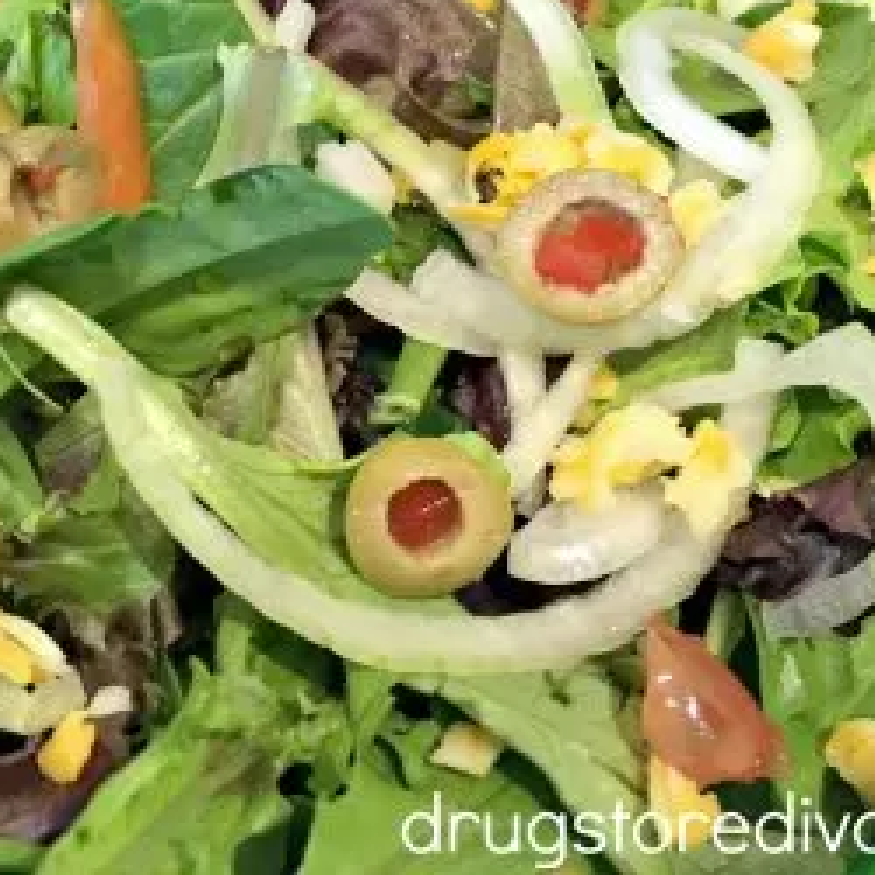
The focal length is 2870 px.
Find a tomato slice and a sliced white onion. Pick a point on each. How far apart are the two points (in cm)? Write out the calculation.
Tomato slice: at (705, 715), depth ≈ 25.9 cm
Sliced white onion: at (355, 603), depth ≈ 26.1 cm
Difference across the image ≈ 3.3 cm
Depth difference = 26.1 − 25.9 = 0.2 cm
Distance = √(difference across the image² + depth difference²) = √(3.3² + 0.2²) = 3.3 cm
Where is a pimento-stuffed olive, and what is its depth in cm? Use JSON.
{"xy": [589, 246], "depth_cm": 27.2}
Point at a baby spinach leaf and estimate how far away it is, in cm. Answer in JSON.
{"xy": [155, 288], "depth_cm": 26.6}
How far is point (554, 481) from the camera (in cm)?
27.0
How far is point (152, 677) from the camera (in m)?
0.266
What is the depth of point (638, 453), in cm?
26.9
